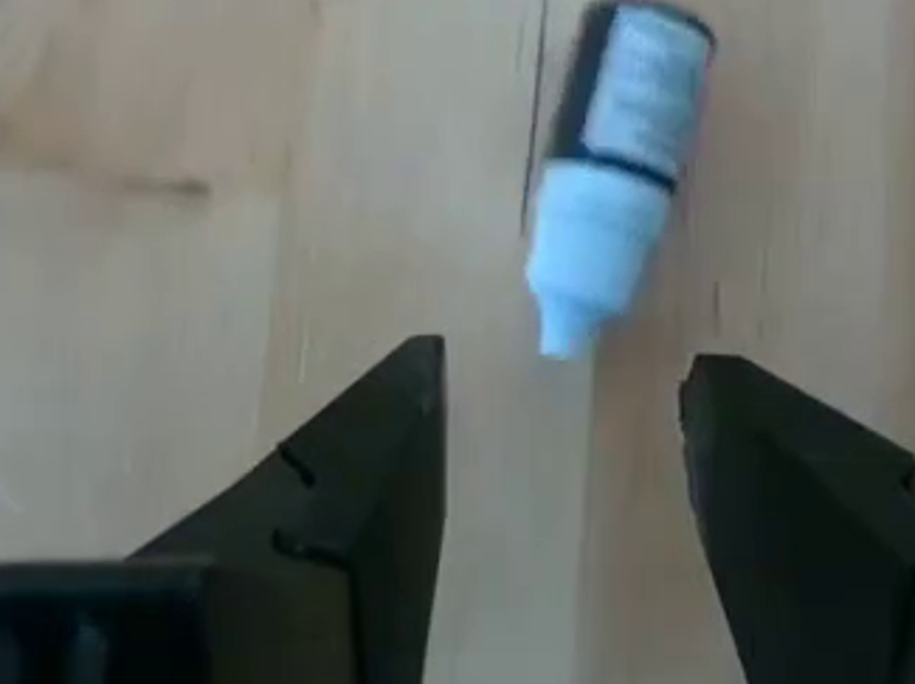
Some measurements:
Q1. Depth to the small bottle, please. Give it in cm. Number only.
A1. 12

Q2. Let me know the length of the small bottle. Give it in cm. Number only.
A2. 5

